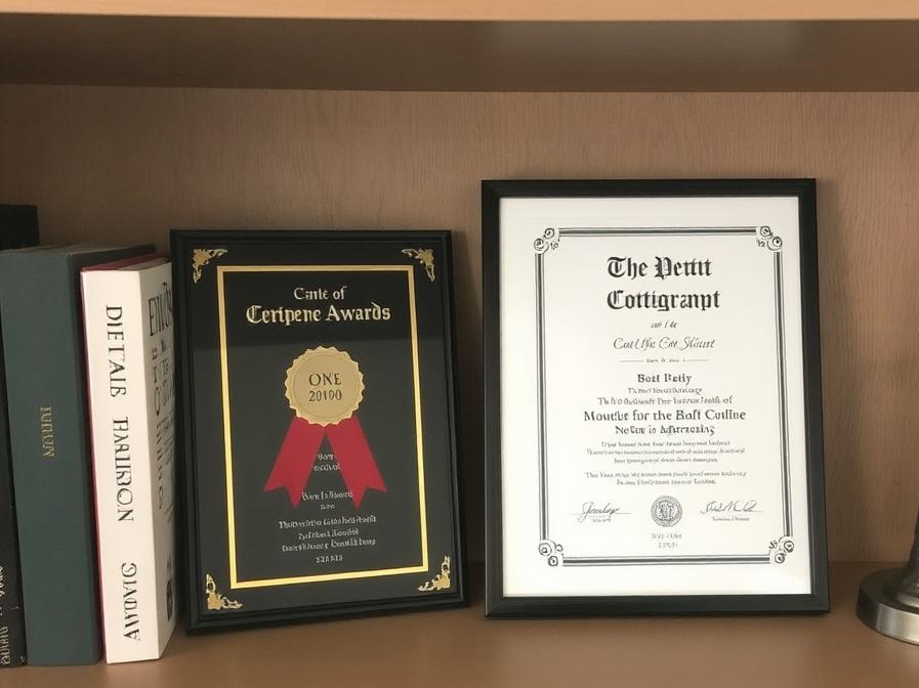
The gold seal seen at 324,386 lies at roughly 108.9 centimetres from the camera.
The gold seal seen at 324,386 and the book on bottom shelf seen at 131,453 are 15.7 centimetres apart.
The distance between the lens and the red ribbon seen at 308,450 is 108.4 centimetres.
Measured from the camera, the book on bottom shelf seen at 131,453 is 98.6 centimetres away.
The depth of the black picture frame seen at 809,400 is 110.4 centimetres.
